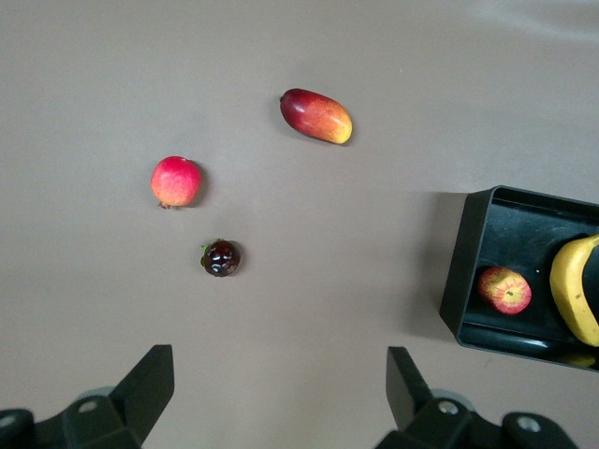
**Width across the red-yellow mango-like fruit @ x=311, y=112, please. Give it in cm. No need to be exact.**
about 6cm

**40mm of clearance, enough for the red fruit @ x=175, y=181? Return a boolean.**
false

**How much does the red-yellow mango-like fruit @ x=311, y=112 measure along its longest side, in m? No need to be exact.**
about 0.12m

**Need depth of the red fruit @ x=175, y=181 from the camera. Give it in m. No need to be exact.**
about 0.55m

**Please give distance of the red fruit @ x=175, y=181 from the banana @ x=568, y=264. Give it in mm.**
about 639mm

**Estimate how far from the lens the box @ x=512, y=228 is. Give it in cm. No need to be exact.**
about 62cm

